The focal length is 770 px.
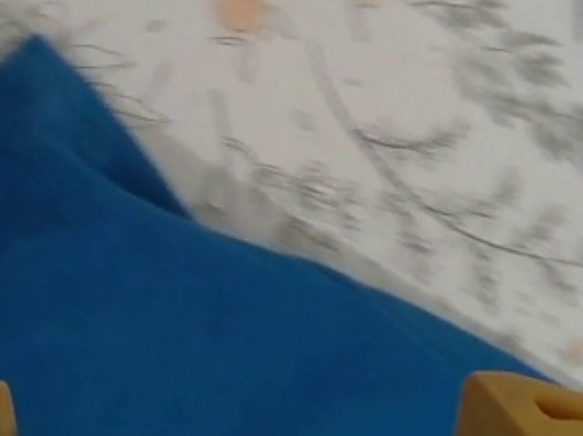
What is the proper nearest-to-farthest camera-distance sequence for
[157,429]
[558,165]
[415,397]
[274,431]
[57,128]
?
1. [57,128]
2. [157,429]
3. [274,431]
4. [415,397]
5. [558,165]

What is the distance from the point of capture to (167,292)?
0.623 ft

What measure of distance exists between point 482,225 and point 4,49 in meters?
0.158

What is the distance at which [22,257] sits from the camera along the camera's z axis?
0.168 m

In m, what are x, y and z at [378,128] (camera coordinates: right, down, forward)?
(0.025, -0.026, 0.224)

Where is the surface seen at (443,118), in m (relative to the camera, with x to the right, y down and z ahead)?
(0.046, -0.031, 0.239)

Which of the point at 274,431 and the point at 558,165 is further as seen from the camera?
the point at 558,165

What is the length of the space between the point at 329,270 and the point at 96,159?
78mm

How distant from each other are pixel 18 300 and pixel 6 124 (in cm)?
4.0

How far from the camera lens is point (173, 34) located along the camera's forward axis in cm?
18.4

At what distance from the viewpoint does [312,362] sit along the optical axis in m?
0.222

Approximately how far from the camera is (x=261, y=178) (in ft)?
0.669

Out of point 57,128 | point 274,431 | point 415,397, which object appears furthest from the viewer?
point 415,397

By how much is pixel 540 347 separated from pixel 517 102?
0.084 metres

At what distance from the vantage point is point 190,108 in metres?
0.190

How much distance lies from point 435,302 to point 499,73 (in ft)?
0.248

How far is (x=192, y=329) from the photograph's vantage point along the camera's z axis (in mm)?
197

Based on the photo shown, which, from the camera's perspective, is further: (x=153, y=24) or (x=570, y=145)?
(x=570, y=145)

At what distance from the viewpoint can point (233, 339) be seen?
0.206m

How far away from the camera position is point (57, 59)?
6.42 inches

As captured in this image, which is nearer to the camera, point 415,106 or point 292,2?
point 292,2

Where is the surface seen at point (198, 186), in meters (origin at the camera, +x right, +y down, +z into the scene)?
(-0.024, -0.008, 0.194)

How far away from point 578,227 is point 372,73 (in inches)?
4.19
